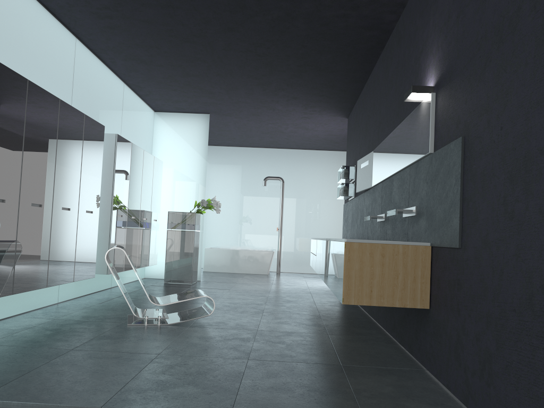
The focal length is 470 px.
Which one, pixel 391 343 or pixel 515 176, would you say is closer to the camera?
pixel 515 176

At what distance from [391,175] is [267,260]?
7.86m

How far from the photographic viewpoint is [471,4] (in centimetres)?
337

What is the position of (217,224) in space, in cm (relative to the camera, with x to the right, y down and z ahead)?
(-166, 33, 1439)

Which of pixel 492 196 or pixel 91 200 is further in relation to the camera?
pixel 91 200

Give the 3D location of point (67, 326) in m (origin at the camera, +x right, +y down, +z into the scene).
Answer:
(-2.20, 1.21, 5.05)

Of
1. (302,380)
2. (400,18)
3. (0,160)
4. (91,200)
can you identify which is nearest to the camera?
(302,380)

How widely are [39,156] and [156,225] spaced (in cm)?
481

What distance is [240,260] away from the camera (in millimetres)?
13137

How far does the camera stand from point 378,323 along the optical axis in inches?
241

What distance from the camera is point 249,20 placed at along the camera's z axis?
5.97m

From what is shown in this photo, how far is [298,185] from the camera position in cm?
1437

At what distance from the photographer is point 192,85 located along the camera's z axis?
872 centimetres

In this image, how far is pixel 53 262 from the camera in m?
5.57

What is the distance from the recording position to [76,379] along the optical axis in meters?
3.34

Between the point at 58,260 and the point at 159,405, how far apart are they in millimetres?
3415

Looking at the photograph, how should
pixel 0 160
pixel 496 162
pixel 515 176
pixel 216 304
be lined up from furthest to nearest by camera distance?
pixel 216 304 → pixel 0 160 → pixel 496 162 → pixel 515 176

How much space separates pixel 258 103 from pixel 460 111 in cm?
662

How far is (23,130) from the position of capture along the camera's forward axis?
15.8 feet

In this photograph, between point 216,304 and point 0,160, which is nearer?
point 0,160

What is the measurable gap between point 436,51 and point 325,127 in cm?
738

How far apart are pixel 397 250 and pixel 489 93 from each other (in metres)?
1.51

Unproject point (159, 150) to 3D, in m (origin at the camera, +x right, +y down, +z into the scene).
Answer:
(-2.54, -1.44, 10.66)
